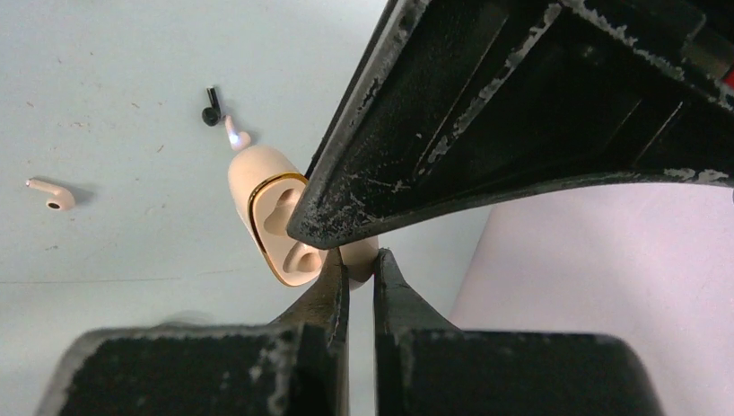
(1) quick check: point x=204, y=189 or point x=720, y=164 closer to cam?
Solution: point x=720, y=164
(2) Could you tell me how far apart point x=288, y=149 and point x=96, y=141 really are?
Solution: 15.6 centimeters
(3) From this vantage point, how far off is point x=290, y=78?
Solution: 35.5 centimeters
